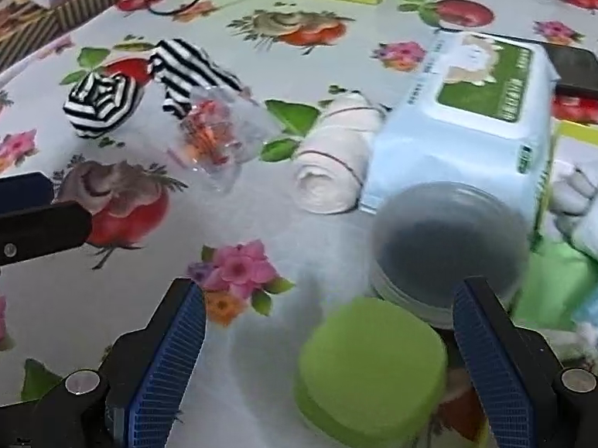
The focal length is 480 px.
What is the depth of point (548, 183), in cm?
24.6
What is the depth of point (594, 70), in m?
0.37
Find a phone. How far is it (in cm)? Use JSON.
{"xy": [582, 78], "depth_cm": 36.4}
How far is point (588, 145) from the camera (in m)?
0.28
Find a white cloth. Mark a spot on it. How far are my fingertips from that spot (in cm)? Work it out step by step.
Where the fingertips would meet: pixel (330, 293), depth ≈ 12.9 cm
White cloth: pixel (333, 158), depth ≈ 25.4 cm
Ahead = object depth − fingertip depth = 25.4 − 12.9 = 12.5 cm
Right of the fingertips ≈ 0.3 cm
Down from the fingertips ≈ -3.9 cm
Total distance = √(ahead² + right² + down²) = √(12.5² + 0.3² + (-3.9)²) = 13.1 cm
